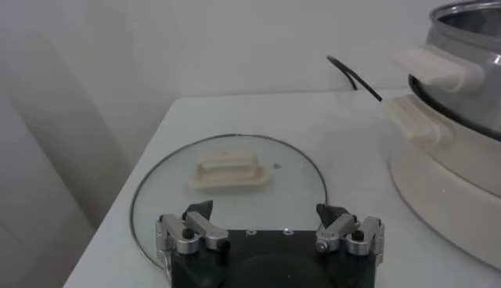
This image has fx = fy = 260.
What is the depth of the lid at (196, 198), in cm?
38.3
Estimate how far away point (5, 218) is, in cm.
49.9
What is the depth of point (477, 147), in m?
0.23
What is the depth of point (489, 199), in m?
0.24
